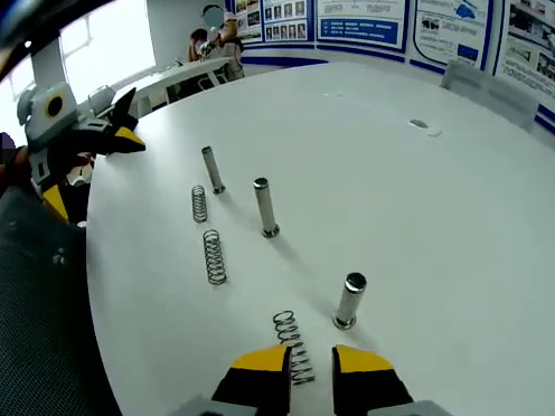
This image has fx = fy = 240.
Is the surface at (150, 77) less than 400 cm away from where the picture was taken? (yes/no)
yes
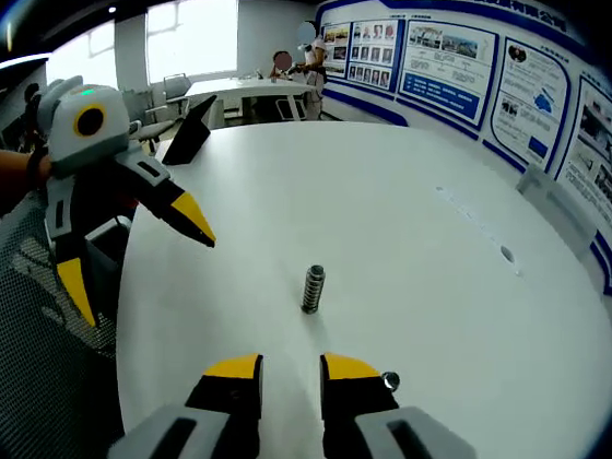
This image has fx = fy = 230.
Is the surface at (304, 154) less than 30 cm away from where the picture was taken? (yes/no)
no
